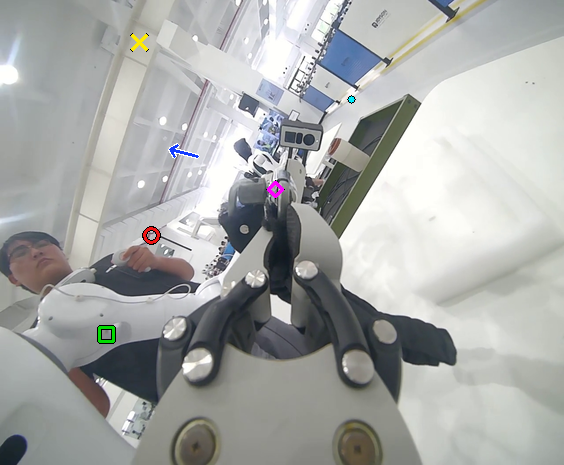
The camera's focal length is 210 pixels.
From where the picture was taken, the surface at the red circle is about 6.33 metres away.
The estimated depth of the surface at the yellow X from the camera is 3.73 metres.
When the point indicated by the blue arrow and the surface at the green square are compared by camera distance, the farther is the point indicated by the blue arrow.
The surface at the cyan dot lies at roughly 4.62 metres from the camera.
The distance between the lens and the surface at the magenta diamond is 0.13 metres.
